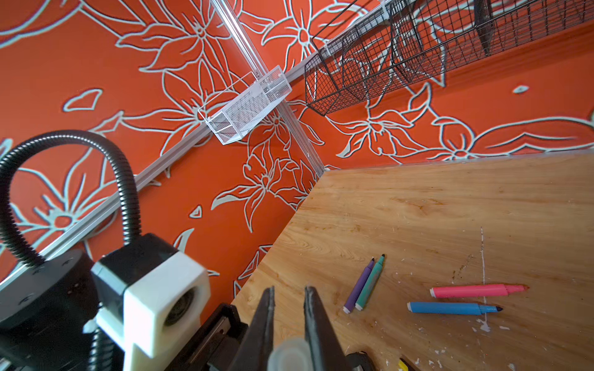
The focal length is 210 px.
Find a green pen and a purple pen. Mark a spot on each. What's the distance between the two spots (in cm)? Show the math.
Green pen: pixel (378, 267), depth ~ 44.6 cm
Purple pen: pixel (349, 305), depth ~ 42.0 cm
Gap in the image plane ~ 9.4 cm
Depth gap = 44.6 - 42.0 = 2.6 cm
Straight-line distance = sqrt(gap in the image plane**2 + depth gap**2) = sqrt(9.4**2 + 2.6**2) = 9.8 cm
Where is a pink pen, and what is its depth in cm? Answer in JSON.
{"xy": [479, 290], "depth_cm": 32.5}
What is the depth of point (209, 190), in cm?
66.6
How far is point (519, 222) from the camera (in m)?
0.369
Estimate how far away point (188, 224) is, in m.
0.623
